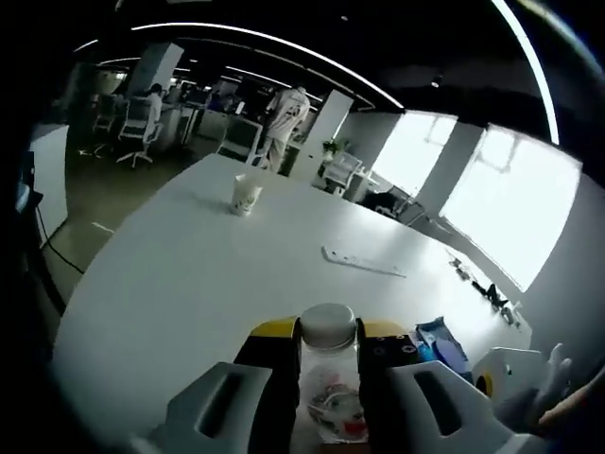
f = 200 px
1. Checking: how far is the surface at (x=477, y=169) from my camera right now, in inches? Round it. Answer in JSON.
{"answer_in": 84}
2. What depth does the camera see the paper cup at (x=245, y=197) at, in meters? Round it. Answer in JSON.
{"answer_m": 0.43}
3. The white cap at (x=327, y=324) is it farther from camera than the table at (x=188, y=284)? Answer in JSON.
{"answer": false}
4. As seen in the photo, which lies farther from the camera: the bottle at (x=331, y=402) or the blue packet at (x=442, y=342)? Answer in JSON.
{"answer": "blue packet"}
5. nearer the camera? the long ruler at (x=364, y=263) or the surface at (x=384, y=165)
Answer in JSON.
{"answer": "long ruler at (x=364, y=263)"}
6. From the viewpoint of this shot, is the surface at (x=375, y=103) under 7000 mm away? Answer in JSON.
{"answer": true}
